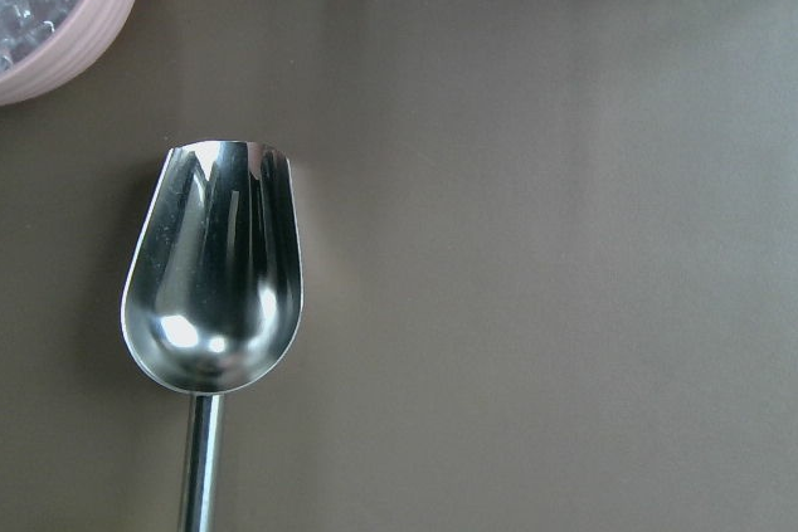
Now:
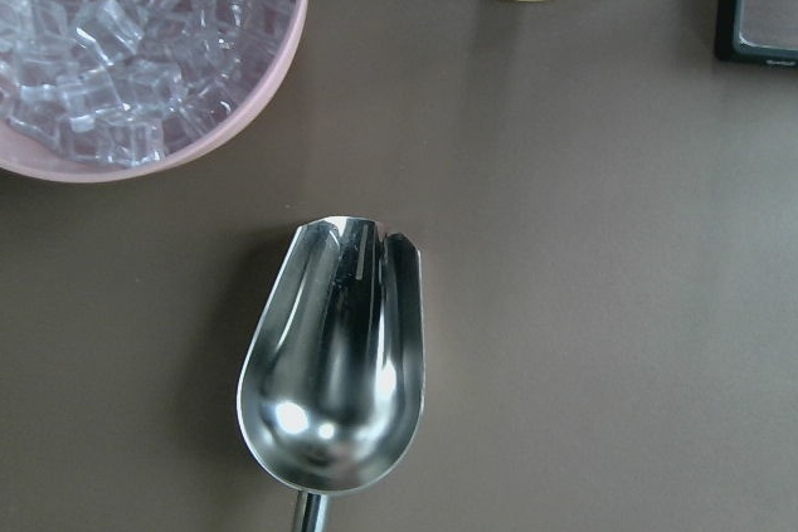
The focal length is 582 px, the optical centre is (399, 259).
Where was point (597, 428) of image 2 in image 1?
[490, 317]
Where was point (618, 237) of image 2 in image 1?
[489, 131]
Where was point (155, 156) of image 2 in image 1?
out of view
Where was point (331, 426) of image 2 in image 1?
[222, 341]
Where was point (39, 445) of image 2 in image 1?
out of view
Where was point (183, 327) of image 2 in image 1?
[79, 267]
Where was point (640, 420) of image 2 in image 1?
[530, 305]
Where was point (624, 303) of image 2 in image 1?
[502, 194]
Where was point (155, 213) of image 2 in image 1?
[39, 159]
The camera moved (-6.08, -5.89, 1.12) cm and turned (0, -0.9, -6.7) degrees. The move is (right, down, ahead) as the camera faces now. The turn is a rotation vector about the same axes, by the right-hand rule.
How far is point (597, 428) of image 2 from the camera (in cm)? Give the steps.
In image 1: (490, 317)
Lens distortion: small
Without the rotation = (490, 317) rotated by (0, 0.9, 6.7) degrees = (492, 328)
Shift in x = 492 − 597 = -105 px
Pixels from centre = 492 − 399 = 93 px
Depth = (focal length × move right − pixels from centre × move ahead) ÷ shift = (582 × (-6.08) − 93 × 1.12) ÷ (-105) = (-3538.56 − 104.16) ÷ (-105) = -3642.72 ÷ (-105) = 34.7 cm
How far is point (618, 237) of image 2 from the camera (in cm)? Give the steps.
In image 1: (489, 131)
Lens distortion: small
Without the rotation = (489, 131) rotated by (0, 0.9, 6.7) degrees = (513, 143)
Shift in x = 513 − 618 = -105 px
Pixels from centre = 513 − 399 = 114 px
Depth = (focal length × move right − pixels from centre × move ahead) ÷ shift = (582 × (-6.08) − 114 × 1.12) ÷ (-105) = (-3538.56 − 127.68) ÷ (-105) = -3666.24 ÷ (-105) = 34.9 cm
